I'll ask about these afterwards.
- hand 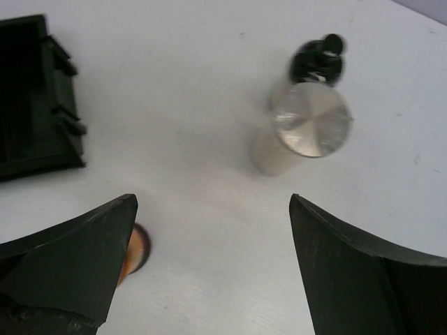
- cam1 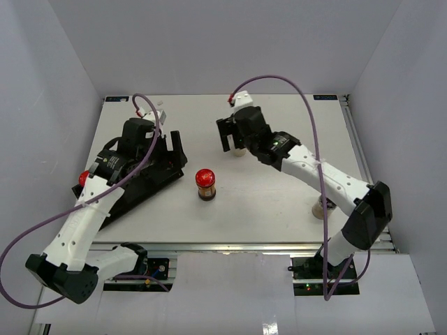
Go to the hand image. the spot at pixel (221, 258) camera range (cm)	36.6
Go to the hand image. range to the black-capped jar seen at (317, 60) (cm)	27.4
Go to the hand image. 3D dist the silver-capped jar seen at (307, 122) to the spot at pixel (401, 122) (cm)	26.2
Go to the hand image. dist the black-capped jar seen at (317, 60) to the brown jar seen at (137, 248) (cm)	30.1
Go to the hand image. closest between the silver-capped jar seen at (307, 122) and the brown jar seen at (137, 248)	silver-capped jar
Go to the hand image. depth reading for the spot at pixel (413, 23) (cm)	44.2
